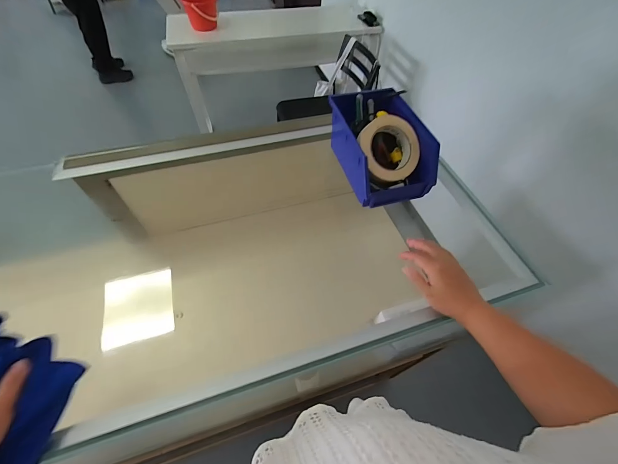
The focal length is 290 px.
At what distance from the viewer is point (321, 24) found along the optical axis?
1.84 metres

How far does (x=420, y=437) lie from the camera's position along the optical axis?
0.757 ft

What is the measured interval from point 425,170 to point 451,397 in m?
0.46

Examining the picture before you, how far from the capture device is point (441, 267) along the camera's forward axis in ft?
1.40

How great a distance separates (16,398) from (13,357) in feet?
0.17

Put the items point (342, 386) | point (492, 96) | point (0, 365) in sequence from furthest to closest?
point (492, 96) → point (342, 386) → point (0, 365)

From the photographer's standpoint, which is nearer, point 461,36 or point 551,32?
point 551,32

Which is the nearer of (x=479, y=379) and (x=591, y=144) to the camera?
(x=479, y=379)

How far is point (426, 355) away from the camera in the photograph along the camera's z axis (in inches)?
24.78

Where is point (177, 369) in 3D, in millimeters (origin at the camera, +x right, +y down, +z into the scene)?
(-335, 349, 727)

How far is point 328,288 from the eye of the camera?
83.5 centimetres

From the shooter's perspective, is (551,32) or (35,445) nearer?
(35,445)

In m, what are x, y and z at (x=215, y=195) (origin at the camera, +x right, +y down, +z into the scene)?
(-0.279, -0.109, 0.847)

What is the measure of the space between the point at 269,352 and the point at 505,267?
2.040 feet

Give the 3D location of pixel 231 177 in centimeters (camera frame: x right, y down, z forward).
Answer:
(-23.3, -16.4, 85.3)

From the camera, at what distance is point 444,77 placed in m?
1.48

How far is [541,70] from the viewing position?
98.0 cm

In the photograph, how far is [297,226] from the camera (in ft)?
2.87

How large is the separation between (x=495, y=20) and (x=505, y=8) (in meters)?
0.05

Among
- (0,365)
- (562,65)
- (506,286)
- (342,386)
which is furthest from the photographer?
(562,65)

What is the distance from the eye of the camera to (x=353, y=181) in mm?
549

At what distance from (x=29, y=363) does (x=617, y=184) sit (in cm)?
123.8

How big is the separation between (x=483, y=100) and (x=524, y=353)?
1.29 metres
